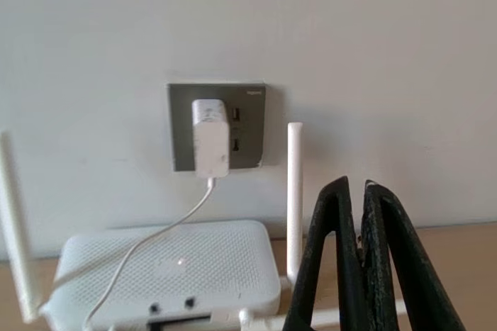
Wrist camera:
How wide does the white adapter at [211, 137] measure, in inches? Approx. 1.3 in.
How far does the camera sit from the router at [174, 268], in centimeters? Approx. 44.3 cm.
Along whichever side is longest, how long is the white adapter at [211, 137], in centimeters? Approx. 7.5 cm.
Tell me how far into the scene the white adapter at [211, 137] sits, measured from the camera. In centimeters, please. Approx. 42.6 cm.
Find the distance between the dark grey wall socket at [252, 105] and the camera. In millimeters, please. Approx. 459 mm.
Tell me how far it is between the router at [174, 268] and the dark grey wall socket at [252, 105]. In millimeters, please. Approx. 178 mm.
